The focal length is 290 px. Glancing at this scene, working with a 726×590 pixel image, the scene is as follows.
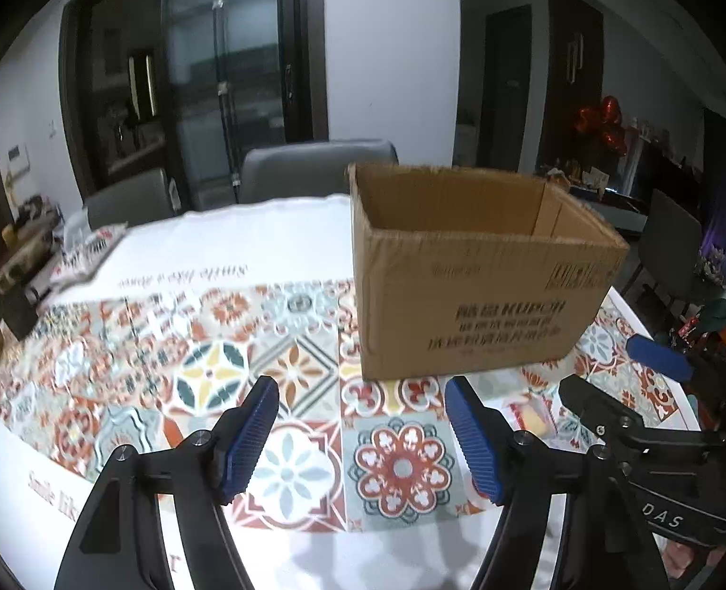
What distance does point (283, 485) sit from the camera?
0.183 m

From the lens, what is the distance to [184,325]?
1.031 ft

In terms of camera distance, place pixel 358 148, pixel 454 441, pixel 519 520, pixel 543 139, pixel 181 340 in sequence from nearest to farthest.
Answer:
1. pixel 519 520
2. pixel 454 441
3. pixel 181 340
4. pixel 358 148
5. pixel 543 139

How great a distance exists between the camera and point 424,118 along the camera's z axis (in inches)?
44.92

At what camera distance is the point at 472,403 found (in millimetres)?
95

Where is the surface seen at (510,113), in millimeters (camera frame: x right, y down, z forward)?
(1454, -1812, 2207)

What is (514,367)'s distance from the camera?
0.865ft

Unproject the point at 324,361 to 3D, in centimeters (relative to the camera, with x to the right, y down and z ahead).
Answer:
(-3.8, 6.5, 27.8)

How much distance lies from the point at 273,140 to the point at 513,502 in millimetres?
1521

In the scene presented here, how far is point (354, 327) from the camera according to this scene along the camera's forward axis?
0.311m

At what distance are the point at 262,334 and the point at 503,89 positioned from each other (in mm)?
3280

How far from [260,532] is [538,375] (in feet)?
0.959

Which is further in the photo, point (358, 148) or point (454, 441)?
point (358, 148)

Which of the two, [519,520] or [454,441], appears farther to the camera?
[454,441]

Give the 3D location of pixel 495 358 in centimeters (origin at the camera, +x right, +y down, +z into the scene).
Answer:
(12.3, 5.9, 24.7)

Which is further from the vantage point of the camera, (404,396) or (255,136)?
(255,136)

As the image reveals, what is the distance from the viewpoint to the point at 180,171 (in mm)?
1237

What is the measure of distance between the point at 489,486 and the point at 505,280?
14.6 cm

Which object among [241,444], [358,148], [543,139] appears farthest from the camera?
[543,139]

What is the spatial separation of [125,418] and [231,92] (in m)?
1.434

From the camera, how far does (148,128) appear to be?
2141mm

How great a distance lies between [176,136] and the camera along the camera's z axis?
110.7 cm

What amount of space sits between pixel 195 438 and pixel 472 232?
0.326 m
